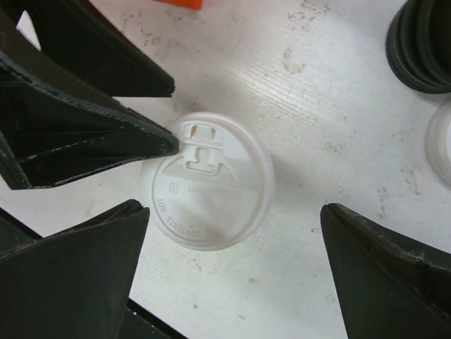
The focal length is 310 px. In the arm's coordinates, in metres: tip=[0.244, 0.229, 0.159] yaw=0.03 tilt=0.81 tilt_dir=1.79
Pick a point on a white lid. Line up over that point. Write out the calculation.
White lid: pixel (208, 191)
Where the gripper would land: (243, 196)
Error right in the image ≈ -0.021 m
Error up in the image ≈ 0.002 m
Image right, in the arm's axes = (cos(yaw), sin(yaw)) = (cos(0.03), sin(0.03)) = (1.000, 0.030)
Image up, in the arm's axes = (-sin(yaw), cos(yaw)) = (-0.030, 1.000)
Move = error right × image right + error up × image up = -0.021 × (1.000, 0.030) + 0.002 × (-0.030, 1.000) = (-0.021, 0.001) m
Goal = tip + move = (0.244, 0.229) + (-0.021, 0.001) = (0.223, 0.230) m
Length of the move = √((-0.021)² + 0.001²) = 0.021 m
Lined up before the move (within 0.02 m)? 0.021 ≥ 0.02, so no
